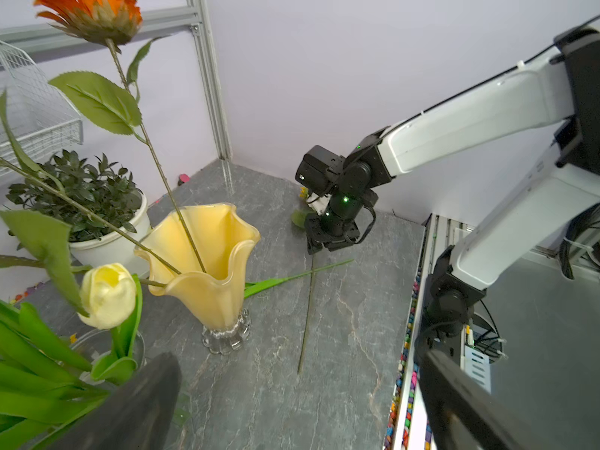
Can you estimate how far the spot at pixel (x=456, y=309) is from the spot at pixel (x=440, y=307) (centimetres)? roughly 2 centimetres
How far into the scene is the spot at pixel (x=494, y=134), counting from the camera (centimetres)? About 25 centimetres from the camera.
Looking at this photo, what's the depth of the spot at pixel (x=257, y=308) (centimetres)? Roughly 50 centimetres.
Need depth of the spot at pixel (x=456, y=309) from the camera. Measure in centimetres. Roughly 40 centimetres.
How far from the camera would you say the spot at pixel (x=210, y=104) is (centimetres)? Approximately 82 centimetres.
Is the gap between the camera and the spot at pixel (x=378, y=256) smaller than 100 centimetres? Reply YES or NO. YES
